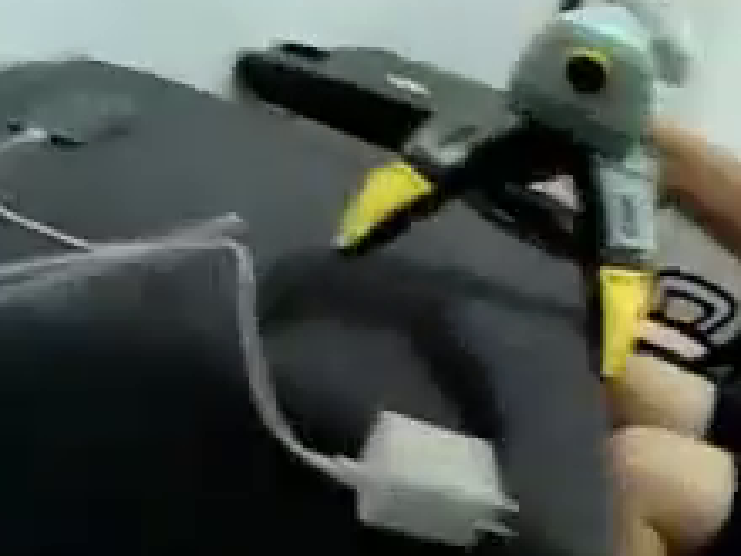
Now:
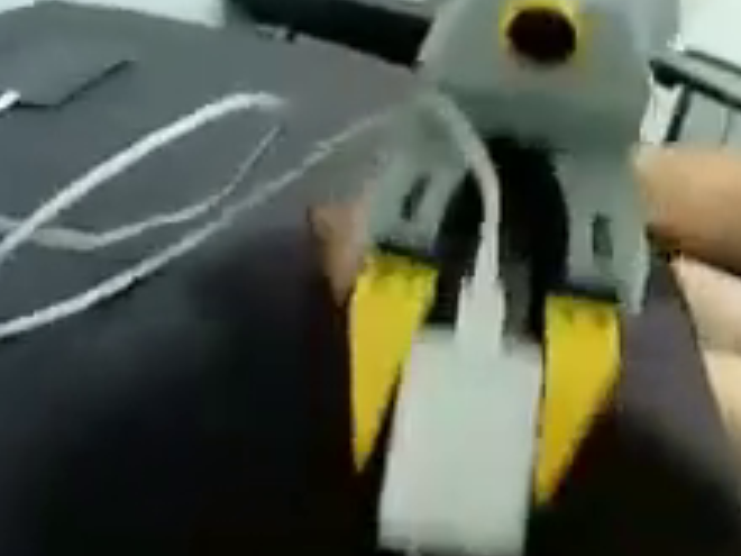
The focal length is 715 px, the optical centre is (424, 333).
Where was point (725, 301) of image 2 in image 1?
[678, 390]
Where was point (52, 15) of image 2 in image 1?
[84, 69]
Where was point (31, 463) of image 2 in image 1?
[47, 385]
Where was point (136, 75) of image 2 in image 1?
[151, 129]
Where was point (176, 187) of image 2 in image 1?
[179, 218]
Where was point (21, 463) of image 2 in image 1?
[39, 384]
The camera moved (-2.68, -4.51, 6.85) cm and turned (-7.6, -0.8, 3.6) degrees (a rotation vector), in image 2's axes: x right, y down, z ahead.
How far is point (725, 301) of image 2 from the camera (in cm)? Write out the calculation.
Same point in image 1: (678, 390)
Lens distortion: too large to triangulate
Depth by eye ≈ 102.6 cm
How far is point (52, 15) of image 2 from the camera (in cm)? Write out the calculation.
Same point in image 1: (84, 69)
Lens distortion: too large to triangulate
Depth by eye ≈ 62.8 cm
